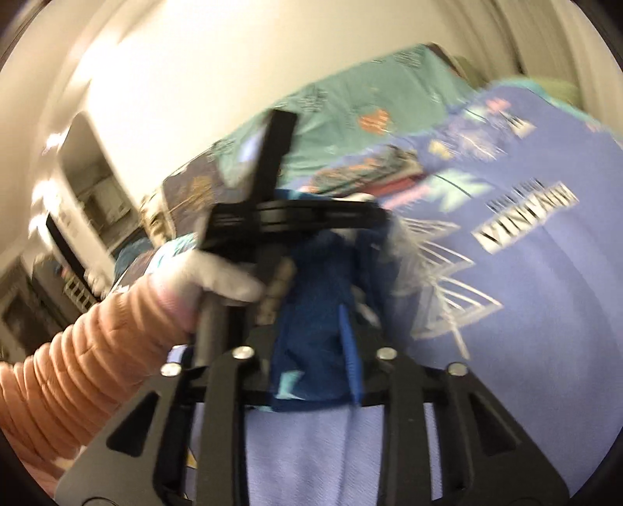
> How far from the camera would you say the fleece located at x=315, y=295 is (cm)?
18.9cm.
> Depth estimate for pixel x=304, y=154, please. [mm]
1126mm.
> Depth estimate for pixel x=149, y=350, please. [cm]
17.1cm.
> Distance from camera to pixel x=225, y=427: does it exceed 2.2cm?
Yes.
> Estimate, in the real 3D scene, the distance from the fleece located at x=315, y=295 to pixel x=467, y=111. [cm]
79.5cm.
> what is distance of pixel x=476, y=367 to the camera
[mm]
132mm.
